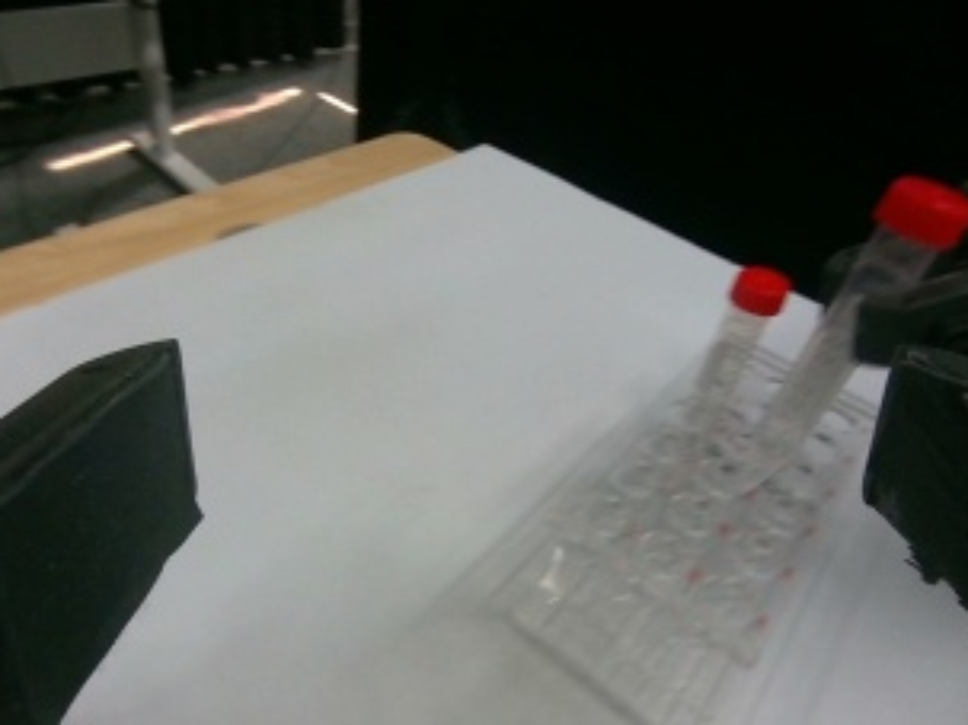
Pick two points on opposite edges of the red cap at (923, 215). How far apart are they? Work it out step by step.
True size ≈ 1.6 cm
Opposite edges: (912, 237), (940, 183)
Apparent size = √((940 − 912)² + (237 − 183)²) = 61 px
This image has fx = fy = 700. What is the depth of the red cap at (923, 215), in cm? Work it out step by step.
Distance from the camera = focal length × true size / apparent size = 700 × 1.6 / 61 = 18.4 cm
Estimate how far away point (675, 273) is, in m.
0.515
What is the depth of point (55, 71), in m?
1.548
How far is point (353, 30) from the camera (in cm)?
266.4
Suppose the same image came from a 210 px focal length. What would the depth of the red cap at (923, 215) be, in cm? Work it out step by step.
Distance from the camera = focal length × true size / apparent size = 210 × 1.6 / 61 = 5.5 cm
